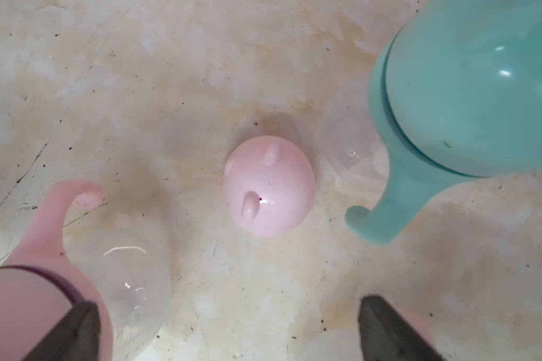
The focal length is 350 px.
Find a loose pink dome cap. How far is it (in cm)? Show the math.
Position in the image: (267, 185)
Edge pixels: (224, 196), (314, 173)
Apparent size = √((314 - 224)² + (196 - 173)²) = 93 px
Physical size ≈ 6.2 cm
Depth = focal length × physical size / apparent size = 350 × 6.2 / 93 = 23.3 cm
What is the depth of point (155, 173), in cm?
28.0
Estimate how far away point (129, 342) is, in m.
0.259
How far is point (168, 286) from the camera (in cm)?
26.4
